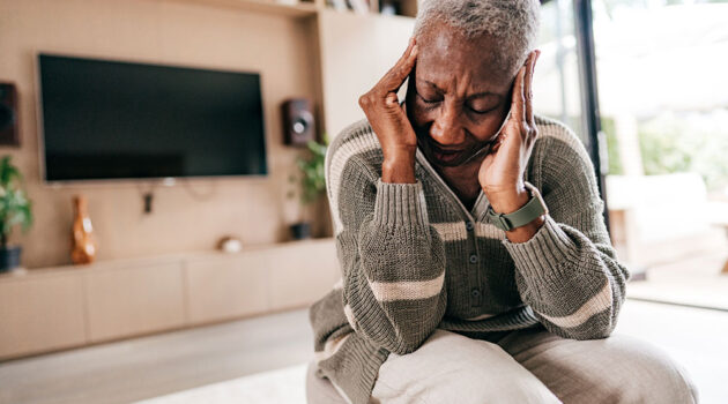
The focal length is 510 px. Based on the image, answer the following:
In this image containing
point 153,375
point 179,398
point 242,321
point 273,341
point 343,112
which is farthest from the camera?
point 343,112

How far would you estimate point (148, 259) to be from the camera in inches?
120

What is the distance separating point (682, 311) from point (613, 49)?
5.62ft

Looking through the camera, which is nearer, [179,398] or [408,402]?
[408,402]

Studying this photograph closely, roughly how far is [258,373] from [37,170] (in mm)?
1922

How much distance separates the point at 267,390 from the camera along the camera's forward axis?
178 cm

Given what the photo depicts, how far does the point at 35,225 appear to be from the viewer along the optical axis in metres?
2.90

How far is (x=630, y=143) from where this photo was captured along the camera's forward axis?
328cm

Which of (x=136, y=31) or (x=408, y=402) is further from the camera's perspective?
(x=136, y=31)

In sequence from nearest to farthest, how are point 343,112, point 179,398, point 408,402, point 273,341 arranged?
point 408,402 → point 179,398 → point 273,341 → point 343,112

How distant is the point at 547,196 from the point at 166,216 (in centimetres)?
284

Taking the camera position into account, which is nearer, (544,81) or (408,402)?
(408,402)

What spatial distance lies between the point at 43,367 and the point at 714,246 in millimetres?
3768

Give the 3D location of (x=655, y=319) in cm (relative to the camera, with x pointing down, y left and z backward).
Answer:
(56, -140, -243)

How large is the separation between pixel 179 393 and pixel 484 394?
1.49 m

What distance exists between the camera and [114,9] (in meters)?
3.12

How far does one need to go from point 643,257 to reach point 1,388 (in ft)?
11.9

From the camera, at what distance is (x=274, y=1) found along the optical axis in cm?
347

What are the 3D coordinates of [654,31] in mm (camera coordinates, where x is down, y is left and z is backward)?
(-1042, -1776, -3094)

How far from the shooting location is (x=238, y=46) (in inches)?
138

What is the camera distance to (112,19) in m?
3.11

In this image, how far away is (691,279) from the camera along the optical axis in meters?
3.09

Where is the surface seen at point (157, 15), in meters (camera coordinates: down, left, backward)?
(-1.20, 1.32, -3.25)
